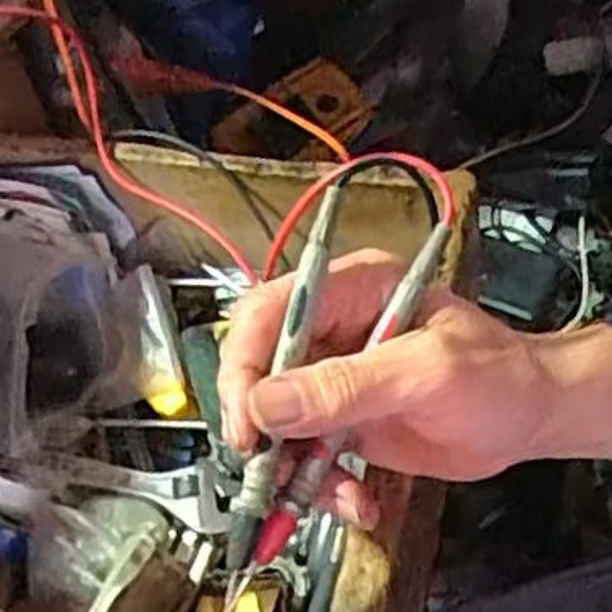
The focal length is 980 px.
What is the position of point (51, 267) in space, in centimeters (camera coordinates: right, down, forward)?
(-13.3, -2.0, 52.1)

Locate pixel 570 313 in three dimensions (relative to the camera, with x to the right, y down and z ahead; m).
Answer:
(0.209, 0.006, 0.763)

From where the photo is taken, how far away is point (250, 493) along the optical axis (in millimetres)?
320

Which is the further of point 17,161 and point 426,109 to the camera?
point 426,109

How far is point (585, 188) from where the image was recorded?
0.756 m

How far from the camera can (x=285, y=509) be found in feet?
1.075

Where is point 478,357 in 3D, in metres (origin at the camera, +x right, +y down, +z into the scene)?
(0.059, 0.017, 0.330)

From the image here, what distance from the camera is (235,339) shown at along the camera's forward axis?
1.087 ft

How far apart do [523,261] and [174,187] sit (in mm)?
325

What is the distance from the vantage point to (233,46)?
0.975 metres

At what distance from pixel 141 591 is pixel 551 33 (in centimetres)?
64.3

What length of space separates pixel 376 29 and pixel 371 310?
67.3cm

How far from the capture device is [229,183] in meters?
0.526

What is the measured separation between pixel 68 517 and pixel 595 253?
1.586ft

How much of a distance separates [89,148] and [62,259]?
66 millimetres

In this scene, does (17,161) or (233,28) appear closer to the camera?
(17,161)

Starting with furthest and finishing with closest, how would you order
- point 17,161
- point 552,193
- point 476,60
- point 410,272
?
1. point 476,60
2. point 552,193
3. point 17,161
4. point 410,272

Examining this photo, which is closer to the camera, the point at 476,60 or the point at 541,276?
the point at 541,276

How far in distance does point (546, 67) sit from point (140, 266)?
0.488m

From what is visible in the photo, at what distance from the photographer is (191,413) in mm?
532

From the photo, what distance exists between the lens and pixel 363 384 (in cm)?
31.4

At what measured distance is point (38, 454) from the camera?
0.505m

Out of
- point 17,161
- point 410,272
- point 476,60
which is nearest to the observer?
point 410,272
